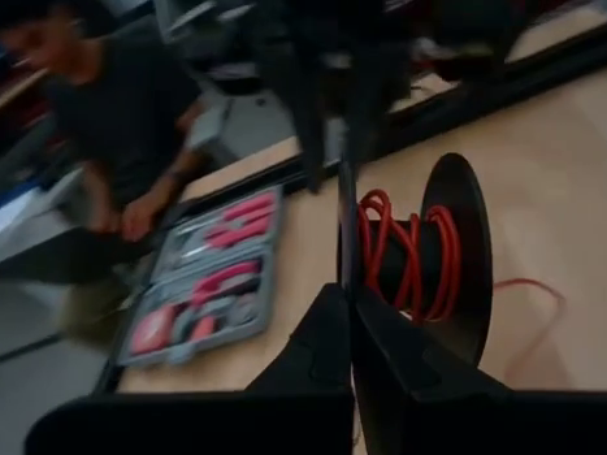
The point at (477, 284) is how far from the camera, in cm? Roughly is fine. Digits only.
Answer:
11
dist the point at (11, 137) to the point at (477, 284), in cm? Roughly is fine. Digits only.
Answer:
408
Judging from the image, how far is the point at (59, 29) from the point at (107, 391), in cm? Roughly is fine. Digits only.
Answer:
111
Now determine: the point at (11, 137) or the point at (107, 391), which is farther from the camera?
Answer:
point at (11, 137)
Checking: how far is the point at (423, 360) from my camera right now, in cm? Roughly is fine. Digits only.
Answer:
7
does the camera sit more than 4 cm from the point at (381, 427)
(Y/N)
Answer:
Y
